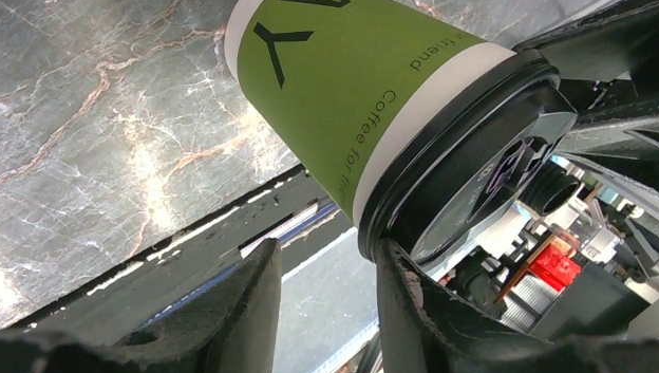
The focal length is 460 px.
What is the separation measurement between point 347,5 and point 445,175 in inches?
3.08

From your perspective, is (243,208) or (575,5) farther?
(575,5)

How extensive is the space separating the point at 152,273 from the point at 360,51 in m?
0.18

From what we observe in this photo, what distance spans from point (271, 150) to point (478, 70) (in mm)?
154

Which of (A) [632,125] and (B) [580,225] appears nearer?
(A) [632,125]

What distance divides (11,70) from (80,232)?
0.280ft

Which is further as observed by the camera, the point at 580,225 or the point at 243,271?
the point at 580,225

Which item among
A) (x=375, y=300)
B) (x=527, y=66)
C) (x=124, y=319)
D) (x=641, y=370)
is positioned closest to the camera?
(x=641, y=370)

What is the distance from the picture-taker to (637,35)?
0.599 feet

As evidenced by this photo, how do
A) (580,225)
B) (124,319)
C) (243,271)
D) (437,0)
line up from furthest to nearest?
(580,225), (437,0), (124,319), (243,271)

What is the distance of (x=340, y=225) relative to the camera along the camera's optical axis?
15.57 inches

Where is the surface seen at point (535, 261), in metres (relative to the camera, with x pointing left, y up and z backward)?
(-1.459, -0.530, -3.211)

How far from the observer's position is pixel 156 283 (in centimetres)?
26.7

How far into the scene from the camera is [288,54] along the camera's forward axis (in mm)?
169

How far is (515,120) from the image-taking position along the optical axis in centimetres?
12.8

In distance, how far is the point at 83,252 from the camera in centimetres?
21.4

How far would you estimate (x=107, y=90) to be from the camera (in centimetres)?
17.1

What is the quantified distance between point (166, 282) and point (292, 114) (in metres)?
0.16

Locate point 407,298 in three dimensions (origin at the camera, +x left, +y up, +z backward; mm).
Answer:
(-15, -22, -91)

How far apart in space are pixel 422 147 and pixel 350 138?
2.6 cm

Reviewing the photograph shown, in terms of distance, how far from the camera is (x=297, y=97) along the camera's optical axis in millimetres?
165

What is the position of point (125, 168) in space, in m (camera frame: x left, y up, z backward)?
(0.089, 0.008, -0.200)

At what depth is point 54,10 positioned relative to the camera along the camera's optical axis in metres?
0.14
